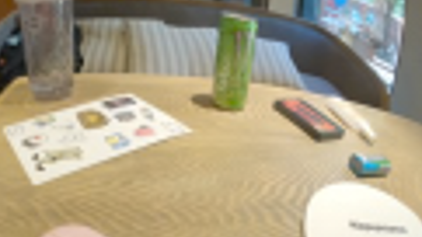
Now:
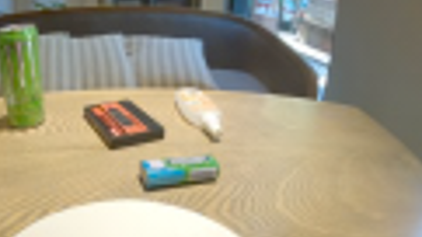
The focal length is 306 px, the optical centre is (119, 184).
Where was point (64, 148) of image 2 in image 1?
[282, 134]
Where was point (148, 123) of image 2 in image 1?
[332, 124]
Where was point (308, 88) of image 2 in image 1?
[381, 101]
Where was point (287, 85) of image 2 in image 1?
[363, 96]
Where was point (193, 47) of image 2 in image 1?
[282, 50]
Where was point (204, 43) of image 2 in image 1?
[289, 47]
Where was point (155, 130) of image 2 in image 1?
[339, 130]
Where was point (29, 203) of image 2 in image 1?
[294, 179]
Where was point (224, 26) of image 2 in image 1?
[306, 33]
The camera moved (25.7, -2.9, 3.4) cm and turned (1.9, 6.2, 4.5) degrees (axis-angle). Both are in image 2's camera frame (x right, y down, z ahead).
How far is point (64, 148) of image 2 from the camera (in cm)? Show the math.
Match in image 1: (282, 134)
Lens distortion: too large to triangulate
Estimated depth ≈ 38.5 cm
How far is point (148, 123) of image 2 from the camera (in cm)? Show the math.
Match in image 1: (332, 124)
Lens distortion: too large to triangulate
Estimated depth ≈ 40.8 cm
